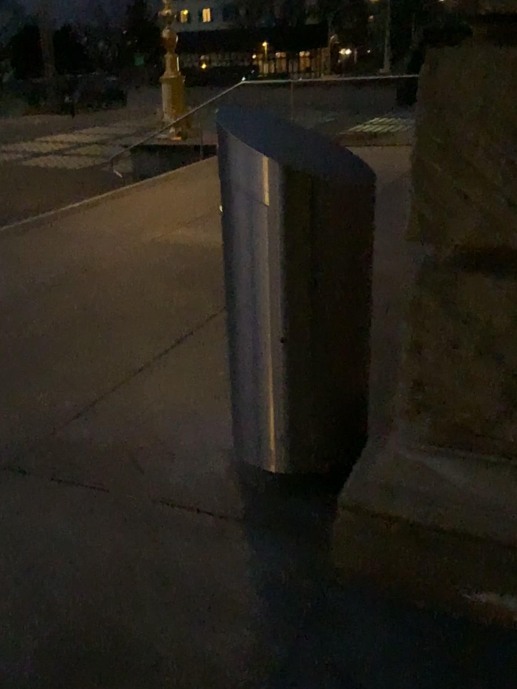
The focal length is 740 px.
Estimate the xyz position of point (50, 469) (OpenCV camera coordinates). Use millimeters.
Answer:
(-790, 474, 2777)

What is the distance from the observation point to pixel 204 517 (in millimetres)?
2466

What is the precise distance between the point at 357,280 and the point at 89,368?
174cm

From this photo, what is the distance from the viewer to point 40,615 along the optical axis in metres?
2.04

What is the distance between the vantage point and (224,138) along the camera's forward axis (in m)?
2.33

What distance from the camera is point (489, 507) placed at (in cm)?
198

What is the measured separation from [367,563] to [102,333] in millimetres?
2379

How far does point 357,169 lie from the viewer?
2.35 m

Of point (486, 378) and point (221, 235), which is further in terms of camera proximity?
point (221, 235)

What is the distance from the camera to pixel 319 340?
242cm

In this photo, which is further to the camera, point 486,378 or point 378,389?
point 378,389

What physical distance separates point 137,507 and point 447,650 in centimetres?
112

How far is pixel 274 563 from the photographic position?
7.36ft

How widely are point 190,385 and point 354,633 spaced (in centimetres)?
169

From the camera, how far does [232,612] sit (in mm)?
2052

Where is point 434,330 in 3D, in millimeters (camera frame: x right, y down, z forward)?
(455, -37, 1948)

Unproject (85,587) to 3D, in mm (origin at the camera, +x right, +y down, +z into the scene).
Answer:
(-509, 717, 2144)

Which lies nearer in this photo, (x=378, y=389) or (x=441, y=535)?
(x=441, y=535)

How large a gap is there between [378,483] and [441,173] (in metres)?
0.86

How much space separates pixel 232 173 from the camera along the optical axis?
2305 millimetres

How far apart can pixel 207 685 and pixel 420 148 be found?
141cm
